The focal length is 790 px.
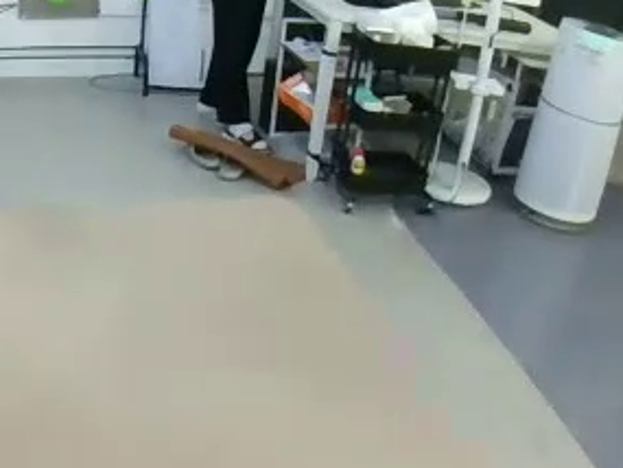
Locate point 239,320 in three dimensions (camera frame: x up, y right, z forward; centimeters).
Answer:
(-9.6, -8.0, 88.0)

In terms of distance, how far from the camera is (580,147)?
3.217 metres

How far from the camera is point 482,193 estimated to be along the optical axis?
3.499 metres

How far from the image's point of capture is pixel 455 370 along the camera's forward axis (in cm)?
239.1

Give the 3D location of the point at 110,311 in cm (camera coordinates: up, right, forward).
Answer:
(-8.5, -22.1, 85.8)

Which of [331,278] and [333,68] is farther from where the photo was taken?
[333,68]

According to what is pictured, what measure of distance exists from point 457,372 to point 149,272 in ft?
5.319

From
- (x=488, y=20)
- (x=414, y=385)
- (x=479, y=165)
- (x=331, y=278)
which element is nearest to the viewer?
(x=414, y=385)

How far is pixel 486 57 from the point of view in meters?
3.266

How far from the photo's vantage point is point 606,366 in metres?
2.563

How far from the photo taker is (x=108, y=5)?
4.011 metres

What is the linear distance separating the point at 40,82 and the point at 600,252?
290.5 cm

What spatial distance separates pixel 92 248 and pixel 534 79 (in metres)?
3.123

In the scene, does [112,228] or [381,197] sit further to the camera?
[381,197]

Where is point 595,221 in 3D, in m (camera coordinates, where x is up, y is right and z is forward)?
(0.077, 1.336, 3.585)

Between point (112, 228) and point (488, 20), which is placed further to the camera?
point (488, 20)

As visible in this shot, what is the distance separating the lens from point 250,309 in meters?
0.901

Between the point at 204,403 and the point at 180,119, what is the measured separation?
3.178 metres

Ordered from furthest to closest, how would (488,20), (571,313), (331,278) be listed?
(488,20) → (571,313) → (331,278)

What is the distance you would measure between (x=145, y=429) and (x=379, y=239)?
7.837 feet

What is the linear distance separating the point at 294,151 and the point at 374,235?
2.398 feet

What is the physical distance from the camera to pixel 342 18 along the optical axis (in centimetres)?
318.7

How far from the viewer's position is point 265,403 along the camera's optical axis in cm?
76.5
